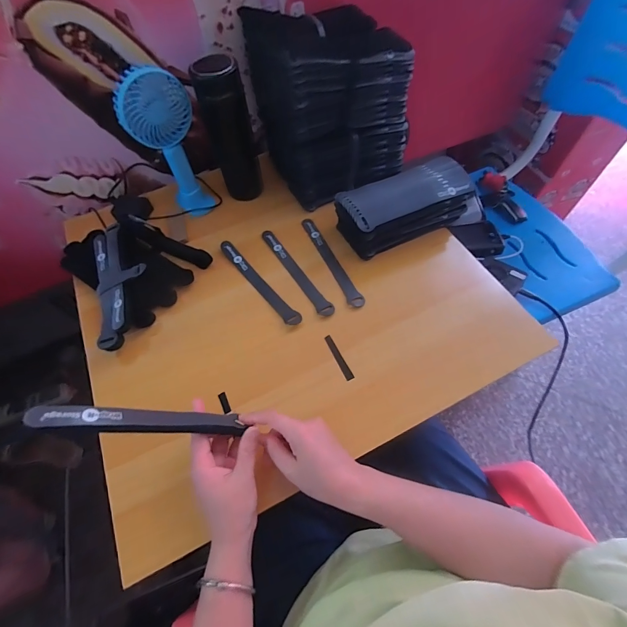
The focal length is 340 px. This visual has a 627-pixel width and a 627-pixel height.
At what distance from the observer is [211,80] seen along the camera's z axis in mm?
488

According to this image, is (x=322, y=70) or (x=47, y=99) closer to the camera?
(x=322, y=70)

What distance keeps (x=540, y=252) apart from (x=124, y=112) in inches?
29.20

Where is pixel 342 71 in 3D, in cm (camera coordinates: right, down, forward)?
(4.2, -34.9, 48.6)

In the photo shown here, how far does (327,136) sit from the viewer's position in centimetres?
53.4

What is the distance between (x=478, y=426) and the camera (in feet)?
2.920

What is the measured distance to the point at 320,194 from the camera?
585 mm

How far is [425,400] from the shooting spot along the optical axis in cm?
44.8

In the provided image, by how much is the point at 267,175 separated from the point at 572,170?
0.895 meters

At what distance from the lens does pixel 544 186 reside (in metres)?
0.992

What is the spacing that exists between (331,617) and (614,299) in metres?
1.280

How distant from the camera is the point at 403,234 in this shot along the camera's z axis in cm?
53.9

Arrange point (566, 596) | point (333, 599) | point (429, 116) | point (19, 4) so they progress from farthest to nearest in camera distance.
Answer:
point (429, 116)
point (19, 4)
point (333, 599)
point (566, 596)

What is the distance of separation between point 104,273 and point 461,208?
580mm

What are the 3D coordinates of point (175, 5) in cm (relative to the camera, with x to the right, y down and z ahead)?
(-21.3, -47.5, 52.0)

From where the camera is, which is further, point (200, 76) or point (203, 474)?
point (200, 76)

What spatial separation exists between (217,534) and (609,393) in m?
1.123

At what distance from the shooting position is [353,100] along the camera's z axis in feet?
1.703

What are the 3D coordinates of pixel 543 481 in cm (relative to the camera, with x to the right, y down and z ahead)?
(27.3, 19.9, 39.9)

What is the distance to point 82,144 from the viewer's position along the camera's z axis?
23.34 inches

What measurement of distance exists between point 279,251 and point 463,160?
0.926 meters

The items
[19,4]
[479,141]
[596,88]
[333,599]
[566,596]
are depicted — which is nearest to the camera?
[566,596]

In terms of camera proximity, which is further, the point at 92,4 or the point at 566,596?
the point at 92,4
